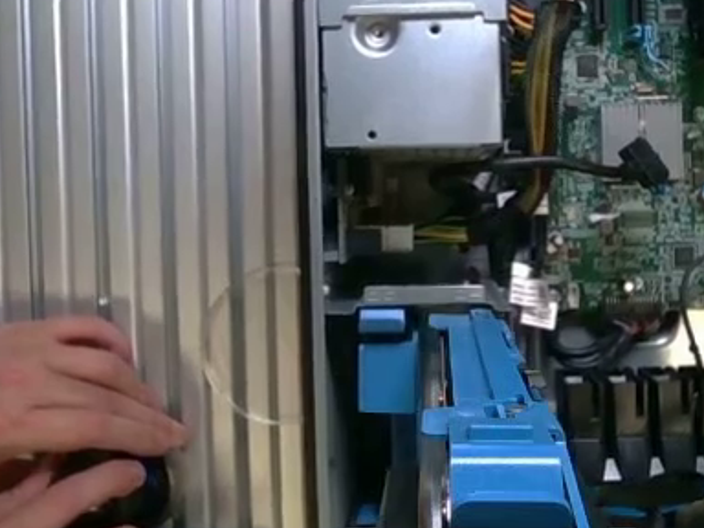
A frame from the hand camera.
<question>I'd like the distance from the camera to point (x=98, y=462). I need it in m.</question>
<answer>The estimated depth of point (x=98, y=462) from the camera is 0.416m.</answer>
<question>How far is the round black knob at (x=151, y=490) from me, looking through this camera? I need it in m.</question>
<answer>Relative to the camera, the round black knob at (x=151, y=490) sits at a depth of 0.427m.</answer>
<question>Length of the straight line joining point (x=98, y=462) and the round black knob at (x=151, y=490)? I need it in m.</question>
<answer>The distance of point (x=98, y=462) from the round black knob at (x=151, y=490) is about 0.034m.</answer>
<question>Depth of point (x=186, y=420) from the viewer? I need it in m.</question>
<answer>The range from the camera to point (x=186, y=420) is 0.456m.</answer>
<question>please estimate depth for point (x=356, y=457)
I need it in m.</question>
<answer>In camera coordinates, point (x=356, y=457) has a depth of 0.333m.</answer>
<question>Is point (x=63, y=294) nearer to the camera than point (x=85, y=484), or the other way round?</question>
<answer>In the comparison between point (x=85, y=484) and point (x=63, y=294), the closer to the camera is point (x=85, y=484).</answer>
